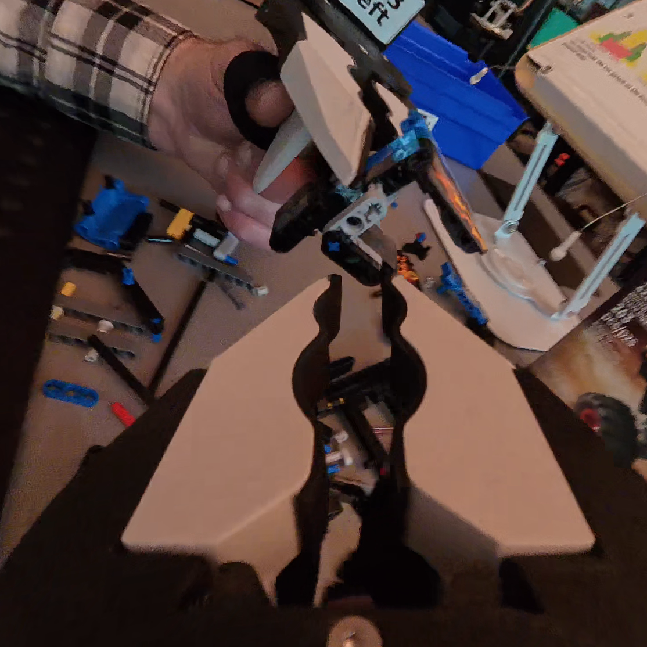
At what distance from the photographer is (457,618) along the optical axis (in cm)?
5.1

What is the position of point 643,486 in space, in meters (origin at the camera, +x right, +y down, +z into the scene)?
(0.049, 0.025, 0.068)

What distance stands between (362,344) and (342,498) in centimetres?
12.1

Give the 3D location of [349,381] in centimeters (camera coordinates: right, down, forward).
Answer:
(1.8, 3.7, 29.2)

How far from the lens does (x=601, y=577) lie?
57 millimetres

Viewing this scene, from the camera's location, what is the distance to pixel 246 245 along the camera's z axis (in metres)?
0.36

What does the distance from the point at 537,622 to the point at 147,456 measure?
0.195 ft

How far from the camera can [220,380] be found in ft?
0.30

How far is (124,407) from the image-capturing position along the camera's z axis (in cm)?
23.8

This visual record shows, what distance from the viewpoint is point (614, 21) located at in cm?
45.8

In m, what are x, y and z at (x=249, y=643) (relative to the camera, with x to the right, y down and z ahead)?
(-0.008, 0.034, 0.050)

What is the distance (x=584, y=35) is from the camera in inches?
18.18

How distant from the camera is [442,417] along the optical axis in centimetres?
8.2

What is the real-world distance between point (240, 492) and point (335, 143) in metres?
0.11

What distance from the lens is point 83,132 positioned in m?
0.34
